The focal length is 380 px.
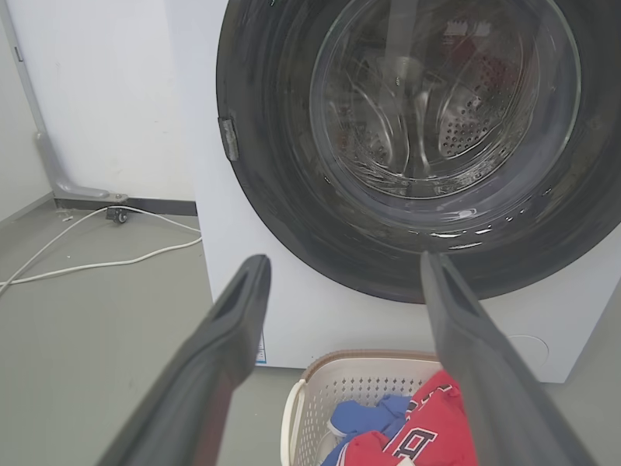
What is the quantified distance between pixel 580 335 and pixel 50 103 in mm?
1405

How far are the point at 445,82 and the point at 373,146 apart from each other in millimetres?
119

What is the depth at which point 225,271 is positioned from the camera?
58.6cm

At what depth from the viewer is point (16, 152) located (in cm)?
111.4

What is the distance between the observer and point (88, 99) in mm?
1123

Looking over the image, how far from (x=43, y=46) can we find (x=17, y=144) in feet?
0.89

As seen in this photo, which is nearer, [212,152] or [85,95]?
[212,152]

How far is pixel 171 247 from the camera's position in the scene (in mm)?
1110

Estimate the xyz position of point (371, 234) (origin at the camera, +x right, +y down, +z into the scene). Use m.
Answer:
(0.079, 0.002, 0.492)

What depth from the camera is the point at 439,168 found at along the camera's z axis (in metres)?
0.51

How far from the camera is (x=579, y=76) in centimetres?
36.7

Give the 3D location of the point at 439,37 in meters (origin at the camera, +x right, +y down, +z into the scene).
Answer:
(0.145, -0.221, 0.415)

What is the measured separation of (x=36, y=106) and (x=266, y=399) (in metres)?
1.06

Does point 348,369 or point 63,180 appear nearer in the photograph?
point 348,369

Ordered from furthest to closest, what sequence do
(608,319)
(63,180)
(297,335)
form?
(63,180), (608,319), (297,335)

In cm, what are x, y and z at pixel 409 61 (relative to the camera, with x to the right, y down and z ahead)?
(11.6, -20.2, 43.8)

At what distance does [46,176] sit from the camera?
1214 millimetres

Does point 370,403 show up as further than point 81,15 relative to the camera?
No

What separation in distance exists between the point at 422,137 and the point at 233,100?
240mm

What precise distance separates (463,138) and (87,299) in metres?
0.87

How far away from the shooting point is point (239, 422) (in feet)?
2.06

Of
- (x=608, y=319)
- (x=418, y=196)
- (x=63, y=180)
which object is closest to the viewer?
(x=418, y=196)

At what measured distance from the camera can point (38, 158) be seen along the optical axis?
1.18 m
